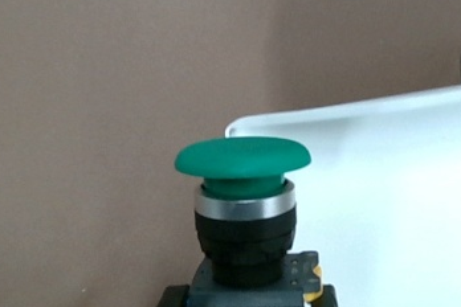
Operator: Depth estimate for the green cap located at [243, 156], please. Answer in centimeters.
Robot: 14.0 cm.
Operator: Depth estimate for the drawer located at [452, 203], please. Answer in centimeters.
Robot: 26.7 cm.
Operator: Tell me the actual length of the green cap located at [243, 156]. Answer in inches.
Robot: 1.3 in.
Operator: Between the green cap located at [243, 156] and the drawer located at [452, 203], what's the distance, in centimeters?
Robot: 16.4 cm.
